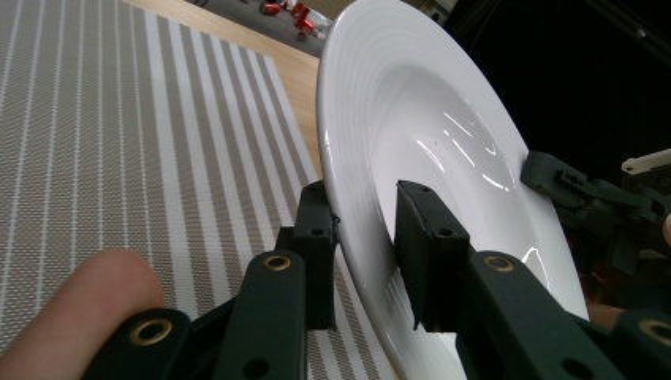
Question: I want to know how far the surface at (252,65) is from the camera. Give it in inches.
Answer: Around 15.7 inches.

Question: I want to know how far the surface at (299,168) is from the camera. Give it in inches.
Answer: Around 13.3 inches.

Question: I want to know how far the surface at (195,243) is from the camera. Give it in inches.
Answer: Around 9.0 inches.

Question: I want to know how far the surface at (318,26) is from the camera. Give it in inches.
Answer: Around 91.1 inches.

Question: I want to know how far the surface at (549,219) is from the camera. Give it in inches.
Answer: Around 8.5 inches.

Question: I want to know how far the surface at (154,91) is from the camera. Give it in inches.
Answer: Around 11.2 inches.

